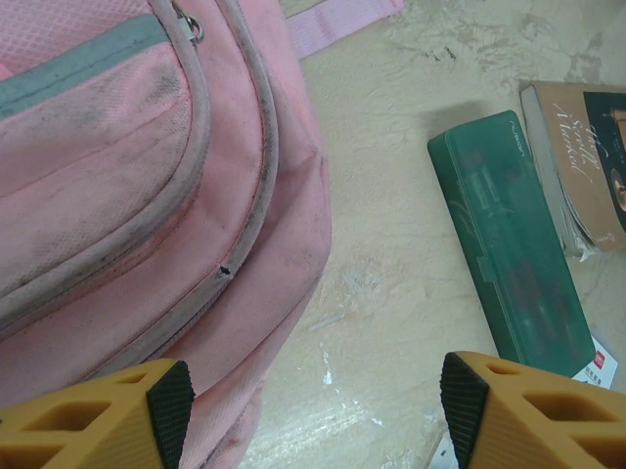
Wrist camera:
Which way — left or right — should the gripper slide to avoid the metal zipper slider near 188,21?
right

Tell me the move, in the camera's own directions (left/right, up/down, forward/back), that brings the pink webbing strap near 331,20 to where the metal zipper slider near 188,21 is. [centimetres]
left: 5.5, then down: 6.7, then back: 11.9

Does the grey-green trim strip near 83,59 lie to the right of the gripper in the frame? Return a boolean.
false

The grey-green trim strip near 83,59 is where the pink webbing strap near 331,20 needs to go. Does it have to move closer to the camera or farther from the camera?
closer

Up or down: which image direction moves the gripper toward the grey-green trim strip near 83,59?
up

